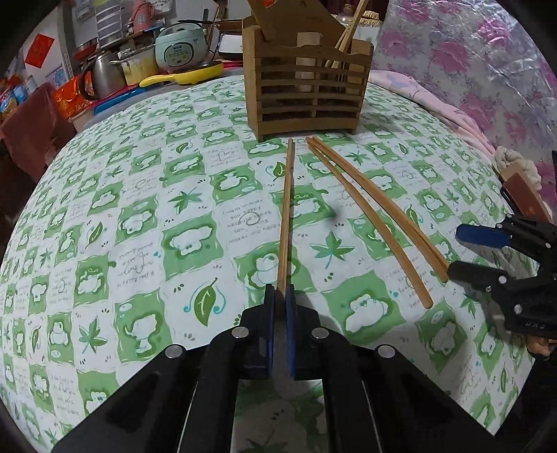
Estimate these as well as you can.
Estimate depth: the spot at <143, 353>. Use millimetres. Looks like 97 millimetres.
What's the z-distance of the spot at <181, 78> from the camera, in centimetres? Roughly 44 centimetres.
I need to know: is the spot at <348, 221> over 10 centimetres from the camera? Yes.
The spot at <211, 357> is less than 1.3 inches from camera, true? No.
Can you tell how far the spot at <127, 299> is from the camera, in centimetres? 12 centimetres from the camera.
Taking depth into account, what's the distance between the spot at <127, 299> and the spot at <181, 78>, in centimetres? roughly 62 centimetres
